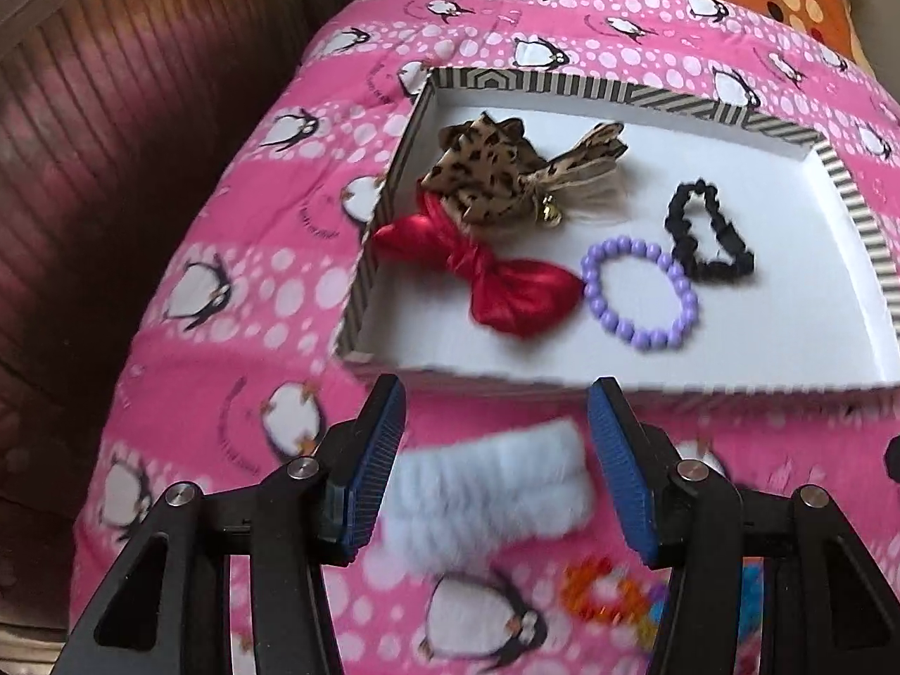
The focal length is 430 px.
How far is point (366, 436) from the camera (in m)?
0.09
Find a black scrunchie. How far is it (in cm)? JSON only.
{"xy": [708, 233], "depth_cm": 25.1}
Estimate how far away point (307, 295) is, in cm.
22.0
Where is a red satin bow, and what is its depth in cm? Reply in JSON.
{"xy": [494, 275], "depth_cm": 20.6}
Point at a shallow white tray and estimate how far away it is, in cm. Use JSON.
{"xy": [768, 360], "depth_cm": 20.5}
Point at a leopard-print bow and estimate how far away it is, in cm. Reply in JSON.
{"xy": [494, 177], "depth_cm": 20.9}
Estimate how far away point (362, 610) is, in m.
0.14
